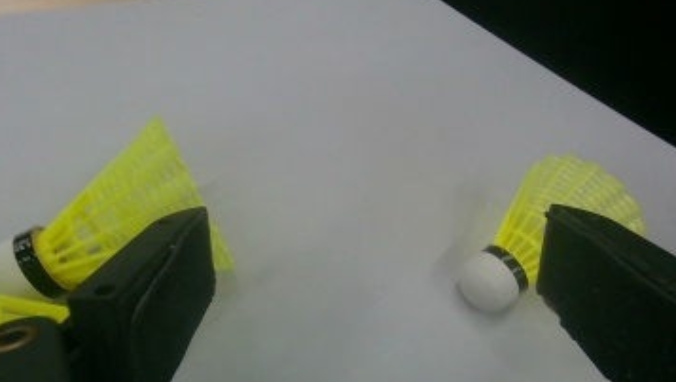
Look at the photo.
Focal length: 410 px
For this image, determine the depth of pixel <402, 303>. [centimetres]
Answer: 19.0 cm
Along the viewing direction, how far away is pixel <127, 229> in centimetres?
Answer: 13.9 cm
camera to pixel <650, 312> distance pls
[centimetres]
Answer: 6.5 cm
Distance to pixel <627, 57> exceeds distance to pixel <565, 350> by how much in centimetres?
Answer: 22.9 cm
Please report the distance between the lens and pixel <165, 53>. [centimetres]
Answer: 27.2 cm
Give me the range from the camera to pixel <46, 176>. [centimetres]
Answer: 19.0 cm
